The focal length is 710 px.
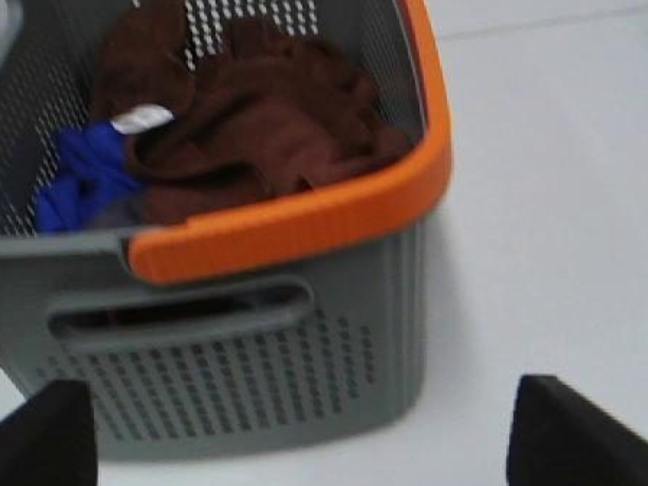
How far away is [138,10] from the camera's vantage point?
0.58m

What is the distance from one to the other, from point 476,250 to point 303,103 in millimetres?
166

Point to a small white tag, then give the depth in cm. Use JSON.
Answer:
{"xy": [141, 117], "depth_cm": 46.3}

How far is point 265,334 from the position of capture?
1.126 feet

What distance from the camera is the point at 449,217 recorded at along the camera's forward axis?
55.1 cm

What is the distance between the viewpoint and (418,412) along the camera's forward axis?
17.15 inches

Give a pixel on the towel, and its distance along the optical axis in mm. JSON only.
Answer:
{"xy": [259, 122], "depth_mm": 490}

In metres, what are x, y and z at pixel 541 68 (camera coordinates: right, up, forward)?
(0.203, 0.163, 0.677)

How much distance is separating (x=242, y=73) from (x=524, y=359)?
0.970 ft

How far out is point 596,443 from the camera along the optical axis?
3.75 inches

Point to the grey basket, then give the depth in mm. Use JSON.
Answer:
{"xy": [275, 360], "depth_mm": 359}

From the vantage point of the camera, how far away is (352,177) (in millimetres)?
383

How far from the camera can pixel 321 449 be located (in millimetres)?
425

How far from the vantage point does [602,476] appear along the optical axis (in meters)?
0.09

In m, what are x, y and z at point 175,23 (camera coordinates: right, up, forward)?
(-0.121, 0.179, 0.582)

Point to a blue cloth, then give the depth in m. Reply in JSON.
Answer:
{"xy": [86, 181], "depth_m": 0.490}

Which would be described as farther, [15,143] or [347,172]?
[15,143]

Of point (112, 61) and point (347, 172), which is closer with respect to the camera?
point (347, 172)

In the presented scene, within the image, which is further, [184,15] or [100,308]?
[184,15]

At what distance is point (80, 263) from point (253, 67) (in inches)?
11.97
